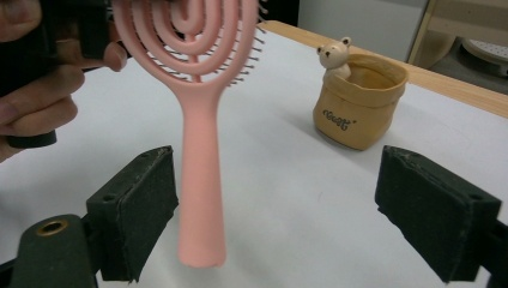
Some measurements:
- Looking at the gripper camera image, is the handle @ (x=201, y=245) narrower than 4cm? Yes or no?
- yes
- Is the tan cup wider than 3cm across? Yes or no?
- yes
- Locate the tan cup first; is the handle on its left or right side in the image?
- left
